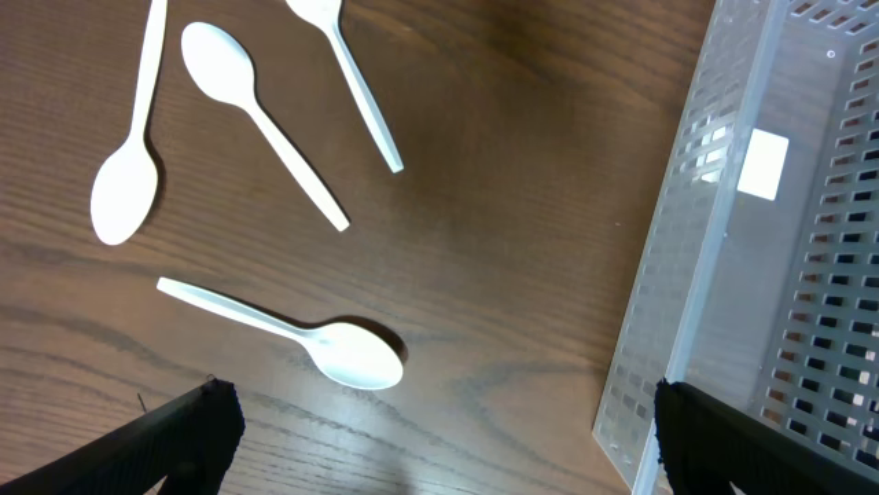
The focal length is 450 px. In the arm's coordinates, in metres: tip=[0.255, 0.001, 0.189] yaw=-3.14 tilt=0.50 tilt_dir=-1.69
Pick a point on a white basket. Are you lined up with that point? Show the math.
White basket: at (751, 321)
Spot straight below the gripper: (420, 310)
Gap right in the picture ≈ 0.229 m
Gap up in the picture ≈ -0.005 m
Picture right, in the arm's axes = (cos(yaw), sin(yaw)) = (cos(-3.14), sin(-3.14)) = (-1.000, -0.002)
Picture up, in the arm's axes = (-sin(yaw), cos(yaw)) = (0.002, -1.000)
Move = gap right × picture right + gap up × picture up = 0.229 × (-1.000, -0.002) + (-0.005) × (0.002, -1.000) = (-0.229, 0.005) m
Goal = tip + move = (0.255, 0.001) + (-0.229, 0.005) = (0.026, 0.006) m
Length of the move = √((-0.229)² + 0.005²) = 0.229 m
Lined up (within 0.02 m)? 0.229 ≥ 0.02, so no
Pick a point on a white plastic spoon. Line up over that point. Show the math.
White plastic spoon: at (127, 180)
Spot straight below the gripper: (420, 310)
Gap right in the picture ≈ -0.187 m
Gap up in the picture ≈ 0.079 m
Picture right, in the arm's axes = (cos(yaw), sin(yaw)) = (cos(-3.14), sin(-3.14)) = (-1.000, -0.002)
Picture up, in the arm's axes = (-sin(yaw), cos(yaw)) = (0.002, -1.000)
Move = gap right × picture right + gap up × picture up = -0.187 × (-1.000, -0.002) + 0.079 × (0.002, -1.000) = (0.187, -0.079) m
Goal = tip + move = (0.255, 0.001) + (0.187, -0.079) = (0.442, -0.078) m
Length of the move = √(0.187² + (-0.079)²) = 0.203 m
Already lined up (within 0.02 m)? 0.203 ≥ 0.02, so no
